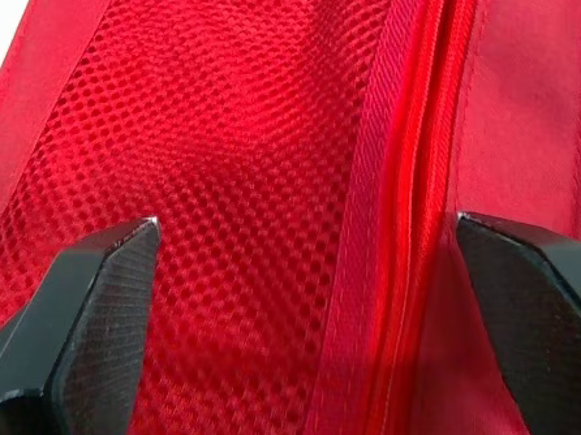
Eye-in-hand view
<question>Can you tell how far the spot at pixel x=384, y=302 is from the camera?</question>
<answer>Around 9.9 cm.</answer>
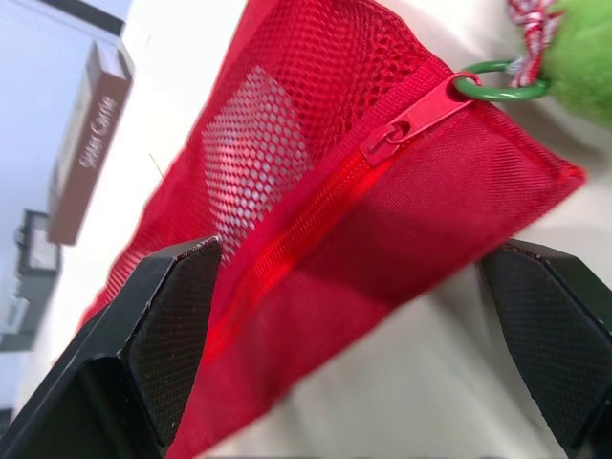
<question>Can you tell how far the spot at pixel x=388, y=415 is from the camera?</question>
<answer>Around 10.5 cm.</answer>
